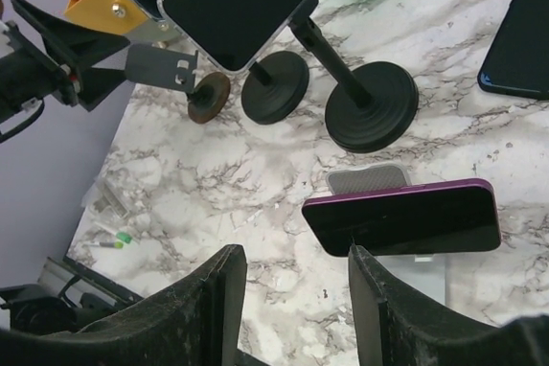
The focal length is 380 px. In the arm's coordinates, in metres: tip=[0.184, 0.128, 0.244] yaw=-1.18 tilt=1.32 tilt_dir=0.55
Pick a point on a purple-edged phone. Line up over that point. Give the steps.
Purple-edged phone: at (450, 217)
Spot straight below the gripper: (444, 313)
Gap right in the image ≈ 0.035 m
Gap up in the image ≈ 0.055 m
Image right, in the arm's axes = (cos(yaw), sin(yaw)) = (cos(-1.18), sin(-1.18)) = (0.381, -0.925)
Image up, in the arm's axes = (-sin(yaw), cos(yaw)) = (0.925, 0.381)
Move = gap right × image right + gap up × image up = 0.035 × (0.381, -0.925) + 0.055 × (0.925, 0.381) = (0.064, -0.011) m
Target = tip + move = (0.184, 0.128) + (0.064, -0.011) = (0.248, 0.117) m
Length of the move = √(0.064² + (-0.011)²) = 0.065 m
Lined up to begin with (within 0.02 m)? 0.065 ≥ 0.02, so no
